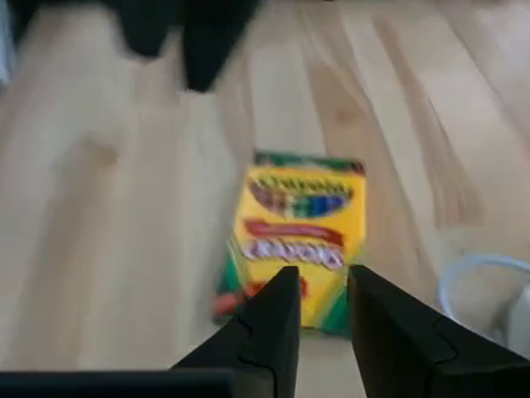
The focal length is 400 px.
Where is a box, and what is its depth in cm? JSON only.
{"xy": [295, 240], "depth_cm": 20.8}
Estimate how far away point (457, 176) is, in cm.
25.1
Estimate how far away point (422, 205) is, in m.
0.238
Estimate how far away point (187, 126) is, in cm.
27.8
